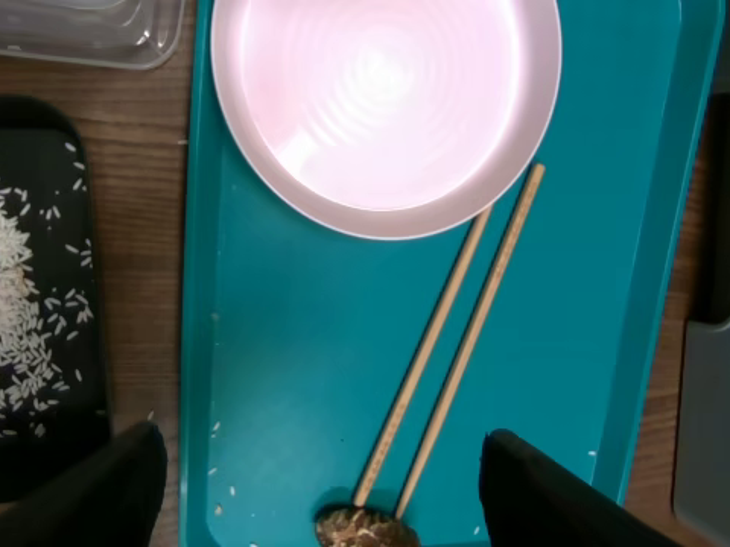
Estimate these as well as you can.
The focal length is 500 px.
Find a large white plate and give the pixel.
(385, 99)
